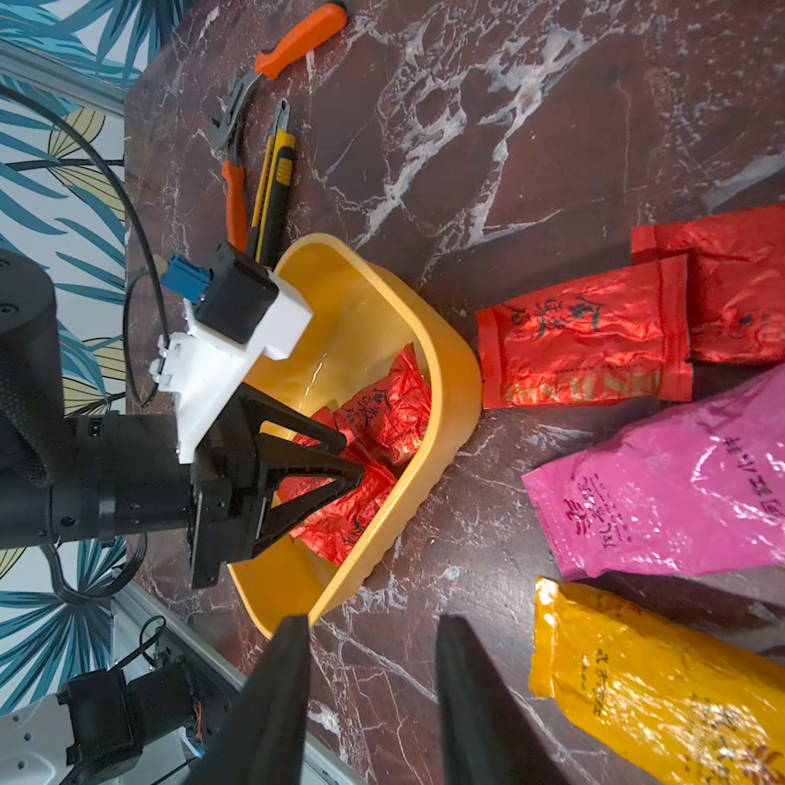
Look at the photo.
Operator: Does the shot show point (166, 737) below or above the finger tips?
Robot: Below.
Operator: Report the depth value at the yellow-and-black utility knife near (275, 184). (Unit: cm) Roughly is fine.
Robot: 39 centimetres.
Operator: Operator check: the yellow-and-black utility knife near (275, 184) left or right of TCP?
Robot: Left.
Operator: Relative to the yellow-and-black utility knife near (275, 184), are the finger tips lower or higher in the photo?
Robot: Lower.
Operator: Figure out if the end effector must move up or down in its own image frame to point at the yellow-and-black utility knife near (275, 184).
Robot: Up.
